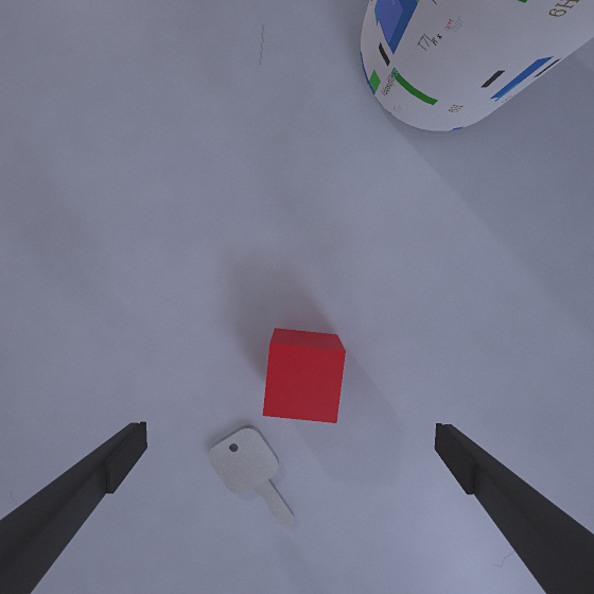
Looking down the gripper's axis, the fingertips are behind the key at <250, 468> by 4.1 centimetres.
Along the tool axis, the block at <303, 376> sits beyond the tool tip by 1.7 centimetres.
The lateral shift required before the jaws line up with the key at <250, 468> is 1.9 centimetres to the left.
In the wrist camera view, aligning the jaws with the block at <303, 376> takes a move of 0.5 centimetres to the right and 1.4 centimetres up.
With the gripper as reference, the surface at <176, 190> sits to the left.
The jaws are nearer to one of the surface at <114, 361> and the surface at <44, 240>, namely the surface at <114, 361>.
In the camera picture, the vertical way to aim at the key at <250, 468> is down.
